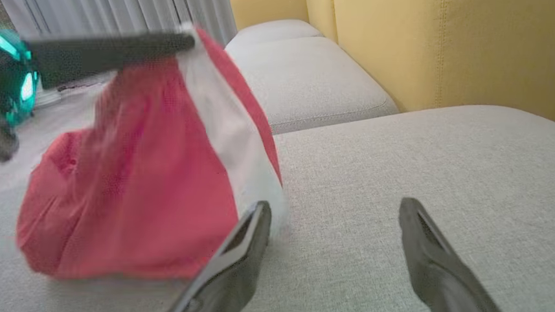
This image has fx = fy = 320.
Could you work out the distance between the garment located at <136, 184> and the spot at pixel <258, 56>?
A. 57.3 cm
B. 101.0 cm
B.
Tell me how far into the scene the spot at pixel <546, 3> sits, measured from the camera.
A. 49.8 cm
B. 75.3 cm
A.
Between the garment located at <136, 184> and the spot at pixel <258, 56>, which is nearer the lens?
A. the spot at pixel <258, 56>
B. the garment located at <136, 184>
B.
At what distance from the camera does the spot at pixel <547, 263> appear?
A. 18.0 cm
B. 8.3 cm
A.
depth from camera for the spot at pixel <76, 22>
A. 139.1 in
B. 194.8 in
A.
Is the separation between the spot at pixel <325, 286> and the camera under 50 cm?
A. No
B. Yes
B.
